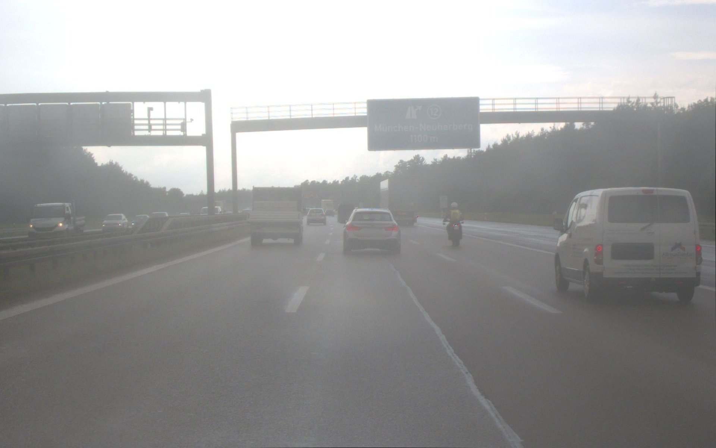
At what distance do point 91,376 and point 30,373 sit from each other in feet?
2.24

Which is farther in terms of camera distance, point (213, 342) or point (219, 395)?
point (213, 342)

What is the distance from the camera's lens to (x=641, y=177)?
18602 millimetres

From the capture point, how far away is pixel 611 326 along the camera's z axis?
18.5 m

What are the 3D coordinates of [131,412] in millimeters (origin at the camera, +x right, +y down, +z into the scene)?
(-1648, 1402, 9369)

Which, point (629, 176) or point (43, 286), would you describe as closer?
point (629, 176)

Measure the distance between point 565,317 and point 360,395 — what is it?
29.3ft

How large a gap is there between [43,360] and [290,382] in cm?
302

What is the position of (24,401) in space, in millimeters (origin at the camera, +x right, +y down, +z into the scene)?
(-2567, 1395, 9898)

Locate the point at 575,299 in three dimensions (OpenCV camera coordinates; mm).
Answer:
(3212, 1158, 18692)

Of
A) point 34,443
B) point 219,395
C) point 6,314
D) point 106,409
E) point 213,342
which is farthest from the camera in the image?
point 6,314

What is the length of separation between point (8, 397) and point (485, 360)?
4641 mm

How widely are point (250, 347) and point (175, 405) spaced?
3.81 meters

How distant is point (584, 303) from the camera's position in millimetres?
18666

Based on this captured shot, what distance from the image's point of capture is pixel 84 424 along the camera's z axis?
8.85 m

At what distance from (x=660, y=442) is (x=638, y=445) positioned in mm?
330

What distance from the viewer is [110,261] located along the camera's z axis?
2988cm

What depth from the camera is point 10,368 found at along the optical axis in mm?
11546

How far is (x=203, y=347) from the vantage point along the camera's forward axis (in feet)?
43.6

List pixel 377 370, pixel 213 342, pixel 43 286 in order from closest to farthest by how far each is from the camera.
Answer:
pixel 377 370
pixel 213 342
pixel 43 286

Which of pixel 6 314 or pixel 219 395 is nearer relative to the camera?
pixel 219 395

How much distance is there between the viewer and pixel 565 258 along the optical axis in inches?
736

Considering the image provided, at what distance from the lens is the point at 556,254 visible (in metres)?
18.7
